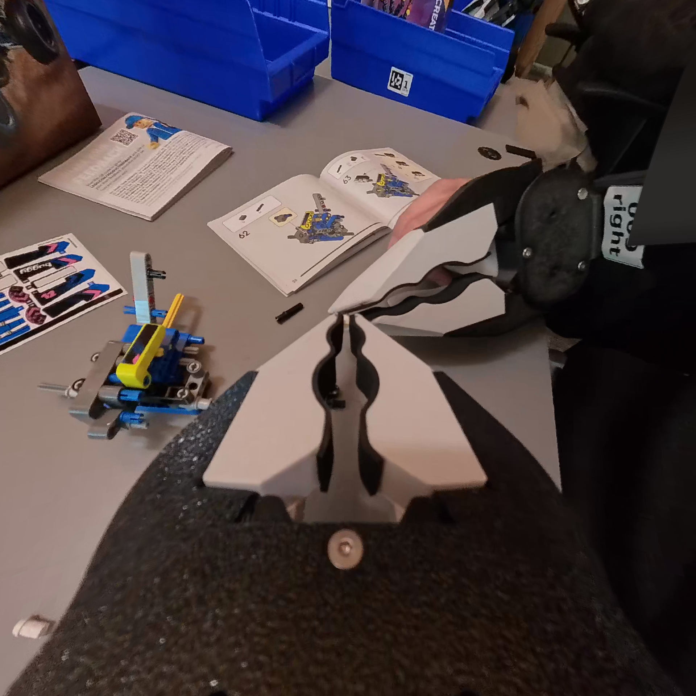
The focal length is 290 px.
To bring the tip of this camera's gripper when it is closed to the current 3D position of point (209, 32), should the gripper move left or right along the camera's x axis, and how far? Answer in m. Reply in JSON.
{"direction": "left", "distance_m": 0.141}

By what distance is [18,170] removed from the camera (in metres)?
0.240

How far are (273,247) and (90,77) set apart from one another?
1.170 ft

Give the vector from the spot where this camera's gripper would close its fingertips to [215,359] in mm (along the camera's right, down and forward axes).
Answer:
(-86, 22, 38)

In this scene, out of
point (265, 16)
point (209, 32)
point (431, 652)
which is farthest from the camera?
point (265, 16)

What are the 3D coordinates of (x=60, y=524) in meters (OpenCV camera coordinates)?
(-0.134, 0.082, 0.136)

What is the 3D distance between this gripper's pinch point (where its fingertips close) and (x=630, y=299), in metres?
0.221

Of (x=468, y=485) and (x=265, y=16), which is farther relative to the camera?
(x=265, y=16)

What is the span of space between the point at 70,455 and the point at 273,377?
0.455ft

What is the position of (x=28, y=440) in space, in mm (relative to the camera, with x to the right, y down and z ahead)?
(-165, 48, 150)

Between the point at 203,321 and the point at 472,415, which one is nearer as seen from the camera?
the point at 472,415

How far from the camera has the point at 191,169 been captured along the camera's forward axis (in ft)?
0.910

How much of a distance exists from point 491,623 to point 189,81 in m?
0.510

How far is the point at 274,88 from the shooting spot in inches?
13.05

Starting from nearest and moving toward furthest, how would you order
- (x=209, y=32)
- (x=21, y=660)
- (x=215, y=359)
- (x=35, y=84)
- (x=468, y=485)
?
(x=468, y=485), (x=21, y=660), (x=215, y=359), (x=35, y=84), (x=209, y=32)

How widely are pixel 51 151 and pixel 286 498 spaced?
1.237 feet

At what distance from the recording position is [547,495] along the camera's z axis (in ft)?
0.204

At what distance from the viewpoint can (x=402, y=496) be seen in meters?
0.069

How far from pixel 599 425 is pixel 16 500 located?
342mm

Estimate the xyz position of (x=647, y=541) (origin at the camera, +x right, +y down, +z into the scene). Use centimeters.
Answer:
(15.8, 10.2, 15.4)

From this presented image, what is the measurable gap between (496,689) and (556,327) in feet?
0.978

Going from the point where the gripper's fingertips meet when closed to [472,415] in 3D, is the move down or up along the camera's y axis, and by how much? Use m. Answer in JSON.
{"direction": "down", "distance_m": 0.033}

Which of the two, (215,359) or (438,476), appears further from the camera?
(215,359)

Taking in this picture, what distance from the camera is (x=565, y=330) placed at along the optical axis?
0.267 meters

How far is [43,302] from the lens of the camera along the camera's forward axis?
191mm

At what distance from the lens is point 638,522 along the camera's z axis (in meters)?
0.161

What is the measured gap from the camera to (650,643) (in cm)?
13.5
